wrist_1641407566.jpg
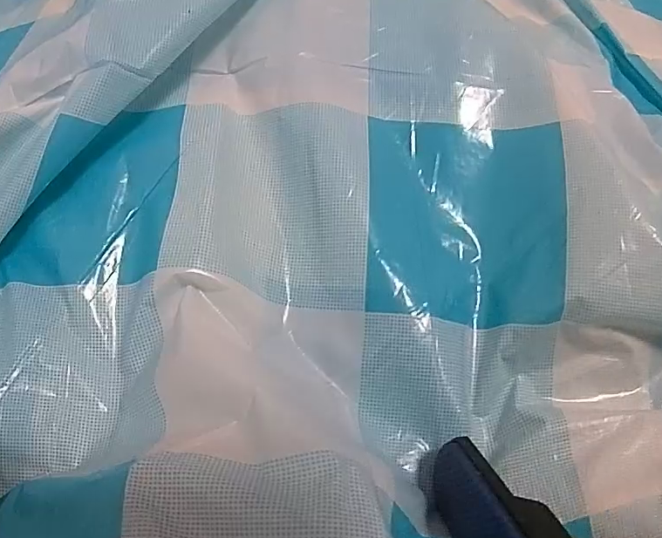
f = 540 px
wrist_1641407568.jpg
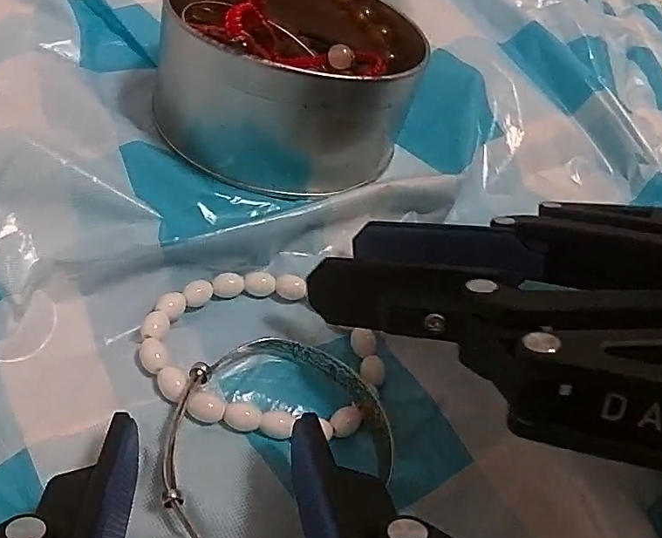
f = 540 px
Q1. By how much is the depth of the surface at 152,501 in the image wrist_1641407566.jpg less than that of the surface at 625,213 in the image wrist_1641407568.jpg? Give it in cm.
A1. 8.1

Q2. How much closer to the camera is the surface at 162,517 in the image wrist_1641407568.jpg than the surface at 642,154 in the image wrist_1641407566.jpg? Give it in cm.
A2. 4.3

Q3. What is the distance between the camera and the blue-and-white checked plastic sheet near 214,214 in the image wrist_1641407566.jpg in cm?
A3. 12.9

